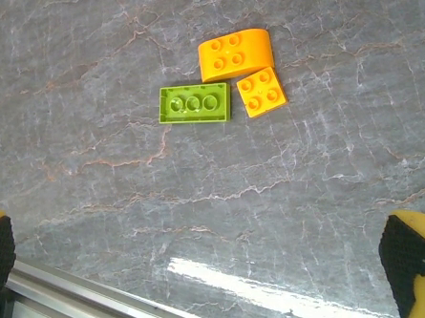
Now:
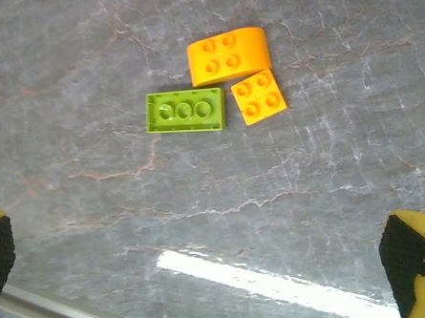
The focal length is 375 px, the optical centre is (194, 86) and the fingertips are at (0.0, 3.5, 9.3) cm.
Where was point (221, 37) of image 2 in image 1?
[228, 37]
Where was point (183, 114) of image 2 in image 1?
[192, 106]
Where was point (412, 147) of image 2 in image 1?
[399, 140]
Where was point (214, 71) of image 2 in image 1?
[221, 67]
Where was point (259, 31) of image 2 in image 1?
[263, 32]
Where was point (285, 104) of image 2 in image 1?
[284, 99]
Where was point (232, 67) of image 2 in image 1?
[237, 64]
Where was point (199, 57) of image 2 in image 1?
[208, 55]
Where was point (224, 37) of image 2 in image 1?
[232, 37]
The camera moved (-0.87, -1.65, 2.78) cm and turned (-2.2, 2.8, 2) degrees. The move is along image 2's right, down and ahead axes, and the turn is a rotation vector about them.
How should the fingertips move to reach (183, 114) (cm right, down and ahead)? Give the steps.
Match in image 1: (192, 106)
Lens distortion: small
With the camera's turn undone = (192, 106) rotated by (2.2, -2.8, -2) degrees = (174, 92)
Shift in y = 92 - 114 = -22 px
Pixels from centre = 92 - 86 = 6 px
Depth = (focal length × move down - pixels from centre × move ahead) / shift = (375 × (-1.65) - 6 × 2.78) / (-22) = (-618.75 - 16.68) / (-22) = -635.43 / (-22) = 28.9 cm
Right of the camera = (x - centre x) × depth / focal length = (183 - 194) × 28.9 / 375 = -0.8 cm
Down from the camera = (y - centre y) × depth / focal length = (114 - 86) × 28.9 / 375 = 2.2 cm
From the fingertips = (right, down, depth) - fingertips = (-0.8, 2.2, 28.9) - (0.0, 3.5, 9.3) = (-0.8, -1.3, 19.6) cm
Between the fingers? no
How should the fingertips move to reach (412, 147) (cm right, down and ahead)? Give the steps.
Match in image 1: (399, 140)
Lens distortion: small
With the camera's turn undone = (399, 140) rotated by (2.2, -2.8, -2) degrees = (376, 118)
Shift in x = 376 - 412 = -36 px
Pixels from centre = 376 - 194 = 182 px
Depth = (focal length × move right - pixels from centre × move ahead) / shift = (375 × (-0.87) - 182 × 2.78) / (-36) = (-326.25 - 505.96) / (-36) = -832.21 / (-36) = 23.1 cm
Right of the camera = (x - centre x) × depth / focal length = (412 - 194) × 23.1 / 375 = 13.4 cm
Down from the camera = (y - centre y) × depth / focal length = (147 - 86) × 23.1 / 375 = 3.8 cm
From the fingertips = (right, down, depth) - fingertips = (13.4, 3.8, 23.1) - (0.0, 3.5, 9.3) = (13.4, 0.3, 13.8) cm
Between the fingers? no
